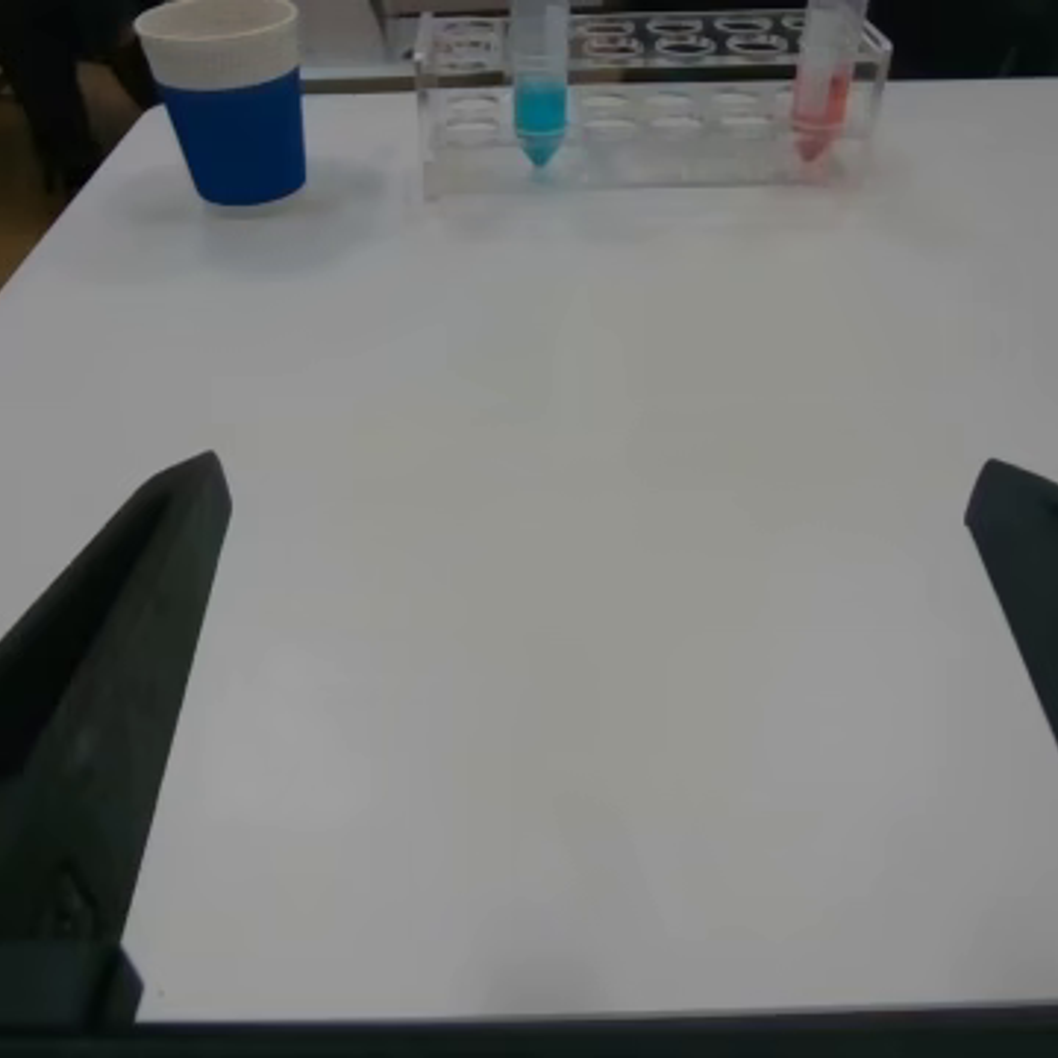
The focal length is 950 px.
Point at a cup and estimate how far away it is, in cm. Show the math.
Location: (236, 119)
Edge pixels: (166, 105), (298, 99)
Span in the image = √((298 - 166)² + (105 - 99)²) = 132 px
True span ≈ 6.3 cm
Depth = focal length × true span / span in the image = 950 × 6.3 / 132 = 45.3 cm
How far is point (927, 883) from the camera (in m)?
0.231
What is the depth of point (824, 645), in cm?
28.4
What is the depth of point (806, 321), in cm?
41.4
